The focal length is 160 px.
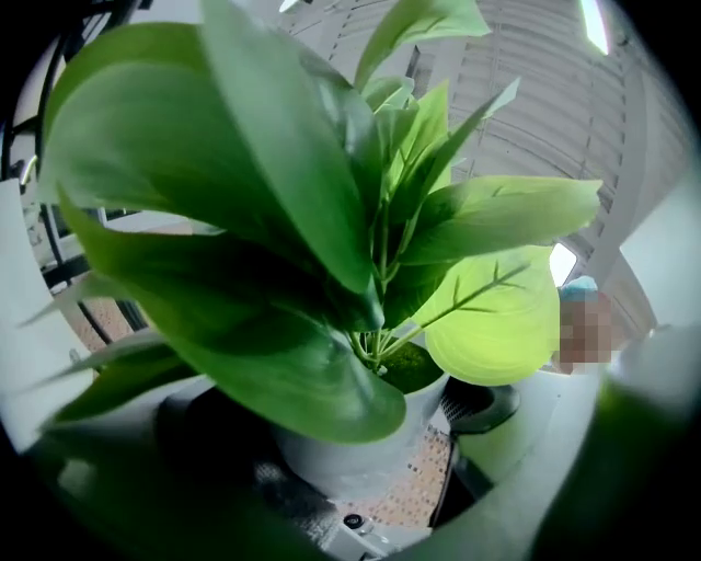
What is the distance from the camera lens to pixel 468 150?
1064mm
